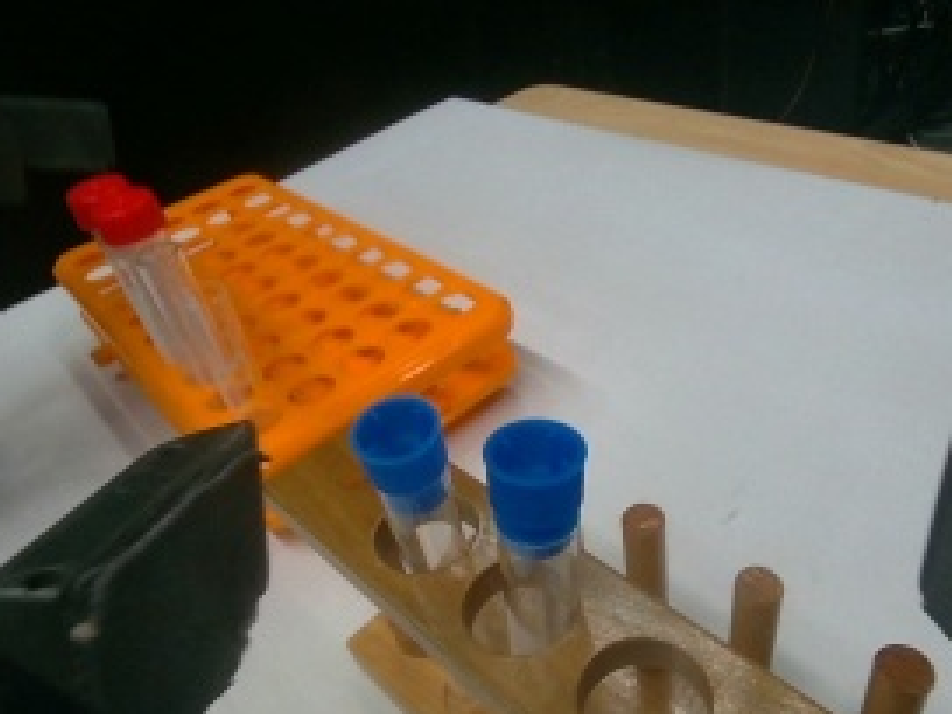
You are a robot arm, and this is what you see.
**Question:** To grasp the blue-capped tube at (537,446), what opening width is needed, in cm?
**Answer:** 1.3cm

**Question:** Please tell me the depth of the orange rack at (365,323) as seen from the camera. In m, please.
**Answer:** 0.309m

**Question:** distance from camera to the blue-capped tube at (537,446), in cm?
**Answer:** 12.1cm

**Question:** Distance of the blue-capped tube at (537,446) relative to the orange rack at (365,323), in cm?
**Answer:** 20.3cm

